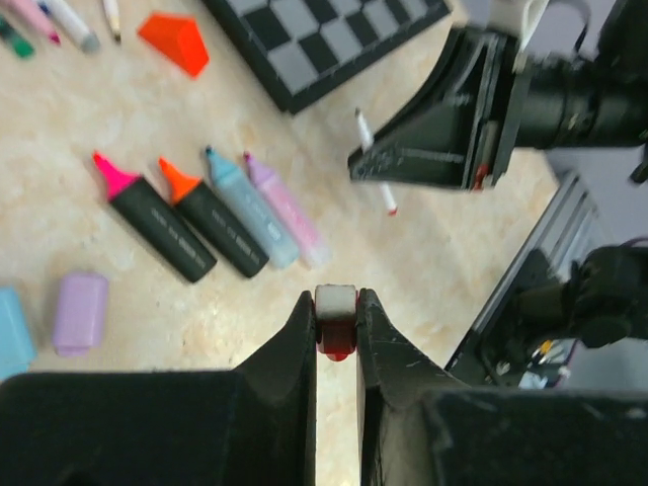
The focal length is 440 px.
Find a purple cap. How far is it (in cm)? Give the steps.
Pixel: (82, 303)
Edges: (75, 356), (85, 272)
Span in the image = sqrt((85 - 75)**2 + (356 - 272)**2) = 85 px
True span ~ 4.5 cm
Depth = focal length * true span / span in the image = 440 * 4.5 / 85 = 23.3 cm
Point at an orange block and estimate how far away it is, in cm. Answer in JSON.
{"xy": [168, 30], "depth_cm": 30.4}
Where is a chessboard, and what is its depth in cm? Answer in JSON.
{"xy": [308, 43], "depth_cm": 37.5}
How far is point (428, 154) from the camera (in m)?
0.300
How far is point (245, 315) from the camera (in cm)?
31.0
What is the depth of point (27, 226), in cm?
24.2
